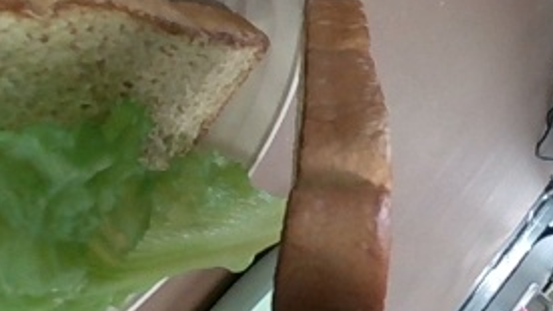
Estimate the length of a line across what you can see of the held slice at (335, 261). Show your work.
Actual size: about 1.7 cm
Opposite edges: (279, 256), (389, 267)
Size in pixels = sqrt((389 - 279)^2 + (267 - 256)^2) = 111 px
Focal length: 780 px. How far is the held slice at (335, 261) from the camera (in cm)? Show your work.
Depth = focal length * actual size / size in pixels = 780 * 1.7 / 111 = 11.9 cm
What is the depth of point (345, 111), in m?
0.143
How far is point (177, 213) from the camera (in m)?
0.237
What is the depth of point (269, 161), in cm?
38.6
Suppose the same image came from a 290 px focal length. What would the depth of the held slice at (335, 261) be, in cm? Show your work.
Depth = focal length * actual size / size in pixels = 290 * 1.7 / 111 = 4.4 cm
